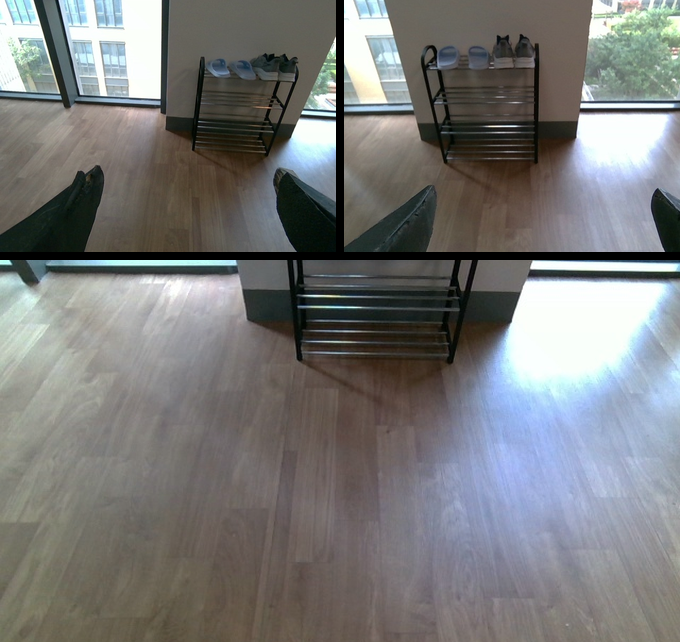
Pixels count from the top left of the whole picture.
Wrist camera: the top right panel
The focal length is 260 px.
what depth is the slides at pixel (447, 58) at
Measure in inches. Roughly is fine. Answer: Its depth is about 48 in.
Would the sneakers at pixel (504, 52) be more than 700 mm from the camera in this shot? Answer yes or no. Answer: Yes
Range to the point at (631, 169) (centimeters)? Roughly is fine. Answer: It's 122 cm away.
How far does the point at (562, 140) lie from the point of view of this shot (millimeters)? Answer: It's roughly 1456 mm from the lens.
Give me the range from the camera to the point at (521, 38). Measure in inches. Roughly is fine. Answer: The depth is 48 in.
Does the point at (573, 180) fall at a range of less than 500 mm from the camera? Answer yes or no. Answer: No
